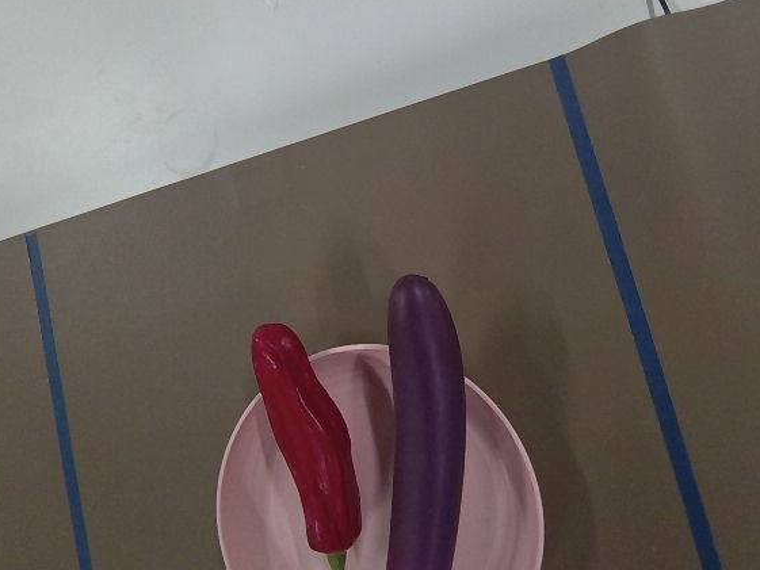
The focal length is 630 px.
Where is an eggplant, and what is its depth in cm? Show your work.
Location: (423, 336)
Endpoints: (396, 422), (465, 422)
Apparent size = 465 − 396 = 69 px
Actual size ≈ 3.8 cm
Depth = focal length × actual size / apparent size = 630 × 3.8 / 69 = 34.7 cm
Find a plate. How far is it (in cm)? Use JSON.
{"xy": [260, 516], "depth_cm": 40.9}
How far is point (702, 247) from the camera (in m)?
0.368
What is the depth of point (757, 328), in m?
0.357
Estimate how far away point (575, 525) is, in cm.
37.1
